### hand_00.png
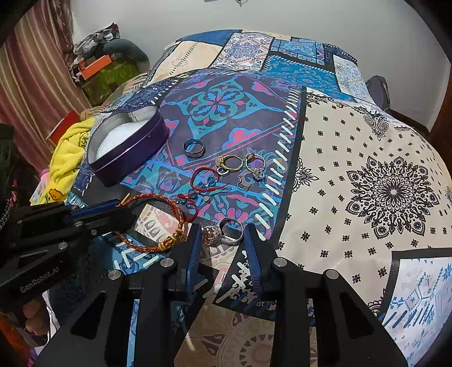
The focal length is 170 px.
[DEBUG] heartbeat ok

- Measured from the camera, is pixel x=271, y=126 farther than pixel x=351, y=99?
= No.
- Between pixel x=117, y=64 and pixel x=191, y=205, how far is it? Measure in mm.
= 1687
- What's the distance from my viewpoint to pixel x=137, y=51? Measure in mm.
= 1082
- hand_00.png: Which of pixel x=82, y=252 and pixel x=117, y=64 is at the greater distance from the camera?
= pixel x=117, y=64
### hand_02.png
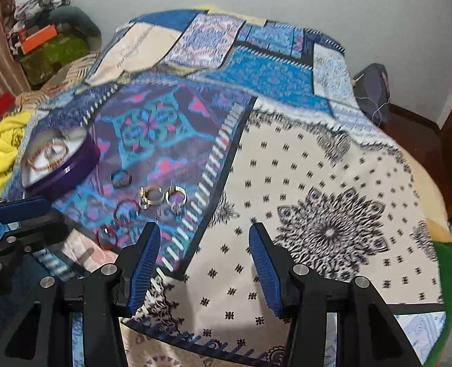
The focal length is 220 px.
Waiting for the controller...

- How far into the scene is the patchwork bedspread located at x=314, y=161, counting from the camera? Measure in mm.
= 215
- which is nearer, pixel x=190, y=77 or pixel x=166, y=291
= pixel x=166, y=291
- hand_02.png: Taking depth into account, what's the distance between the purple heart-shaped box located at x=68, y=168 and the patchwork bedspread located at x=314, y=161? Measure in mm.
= 252
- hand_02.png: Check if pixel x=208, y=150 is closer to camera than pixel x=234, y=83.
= Yes.
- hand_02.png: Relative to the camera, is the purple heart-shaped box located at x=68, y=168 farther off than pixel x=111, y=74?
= No.
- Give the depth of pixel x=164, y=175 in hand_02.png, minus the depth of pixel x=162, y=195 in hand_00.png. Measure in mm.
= 62
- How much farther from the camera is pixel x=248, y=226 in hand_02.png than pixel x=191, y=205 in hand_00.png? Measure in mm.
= 43
